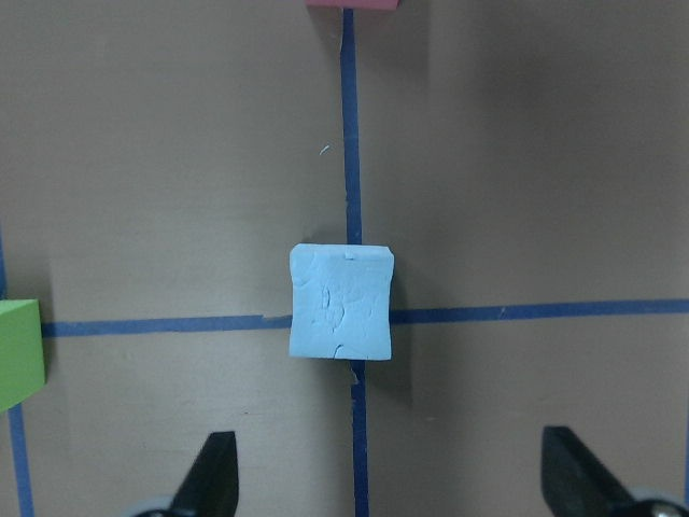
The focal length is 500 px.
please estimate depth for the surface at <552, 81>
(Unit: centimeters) 32.7 cm.
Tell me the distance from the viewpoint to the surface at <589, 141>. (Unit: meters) 0.332 m.
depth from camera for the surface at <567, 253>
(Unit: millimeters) 341 mm.
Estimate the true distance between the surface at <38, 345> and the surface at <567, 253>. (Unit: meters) 0.365 m.
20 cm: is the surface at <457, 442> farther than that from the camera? Yes.
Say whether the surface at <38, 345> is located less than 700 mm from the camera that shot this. Yes.
